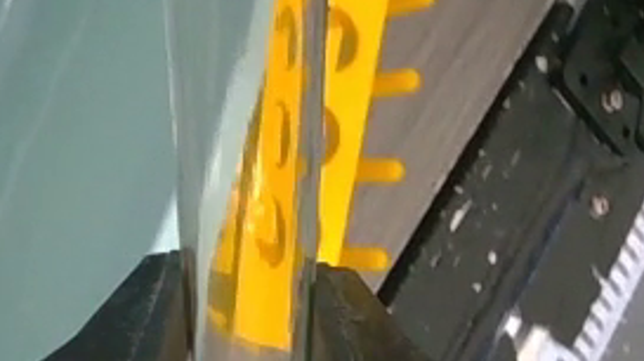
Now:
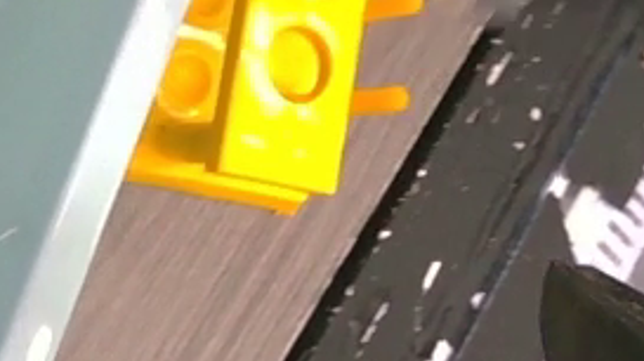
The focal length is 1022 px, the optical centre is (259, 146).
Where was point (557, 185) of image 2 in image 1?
[511, 324]
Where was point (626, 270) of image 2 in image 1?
out of view
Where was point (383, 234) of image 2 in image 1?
out of view
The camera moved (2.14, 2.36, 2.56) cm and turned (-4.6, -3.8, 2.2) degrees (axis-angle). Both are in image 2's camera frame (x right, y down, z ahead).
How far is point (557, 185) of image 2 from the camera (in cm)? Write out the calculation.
Same point in image 1: (511, 324)
Lens distortion: small
Without the rotation = (511, 324) rotated by (4.6, 3.8, -2.2) degrees = (586, 232)
Parallax in y = 232 - 185 = 47 px
Pixels from centre = 232 - 146 = 86 px
Depth = (focal length * move down - pixels from centre * move ahead) / parallax = (1022 * 2.36 - 86 * 2.56) / 47 = (2411.92 - 220.16) / 47 = 2191.76 / 47 = 46.6 cm
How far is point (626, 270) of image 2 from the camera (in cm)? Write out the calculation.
Same point in image 1: out of view, so can't triangulate
Depth: about 47.8 cm
